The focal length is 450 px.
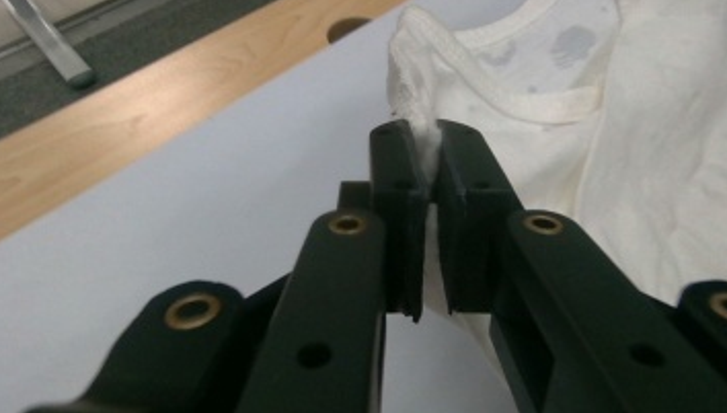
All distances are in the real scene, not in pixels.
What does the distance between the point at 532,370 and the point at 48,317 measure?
0.786 feet

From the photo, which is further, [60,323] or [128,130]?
[128,130]

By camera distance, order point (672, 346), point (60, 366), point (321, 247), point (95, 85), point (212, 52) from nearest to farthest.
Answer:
1. point (672, 346)
2. point (321, 247)
3. point (60, 366)
4. point (212, 52)
5. point (95, 85)

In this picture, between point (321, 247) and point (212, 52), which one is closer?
point (321, 247)

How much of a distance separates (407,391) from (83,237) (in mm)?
190

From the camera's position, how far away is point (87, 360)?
0.702 ft

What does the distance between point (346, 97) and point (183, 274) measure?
0.501ft

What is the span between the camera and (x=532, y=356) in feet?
0.239

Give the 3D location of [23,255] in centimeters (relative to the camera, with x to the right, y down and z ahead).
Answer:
(-17.8, 2.6, 24.5)

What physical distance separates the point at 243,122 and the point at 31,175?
141 millimetres

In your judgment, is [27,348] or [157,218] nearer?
[27,348]

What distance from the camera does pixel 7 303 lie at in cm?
23.0

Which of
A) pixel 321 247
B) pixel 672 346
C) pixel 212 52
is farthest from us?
pixel 212 52

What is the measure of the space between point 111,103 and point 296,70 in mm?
139

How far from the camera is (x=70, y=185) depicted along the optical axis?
0.968 ft

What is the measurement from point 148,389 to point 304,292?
0.83 inches

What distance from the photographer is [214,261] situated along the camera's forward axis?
0.241 m

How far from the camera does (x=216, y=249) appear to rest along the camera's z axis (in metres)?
0.245

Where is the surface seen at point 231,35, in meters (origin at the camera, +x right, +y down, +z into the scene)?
(-0.109, -0.142, 0.376)

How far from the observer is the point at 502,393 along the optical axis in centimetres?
20.2

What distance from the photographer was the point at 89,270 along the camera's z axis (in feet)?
0.784

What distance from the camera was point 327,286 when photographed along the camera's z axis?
6.3 cm

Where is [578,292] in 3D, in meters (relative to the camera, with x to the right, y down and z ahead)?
(0.029, 0.012, 0.059)
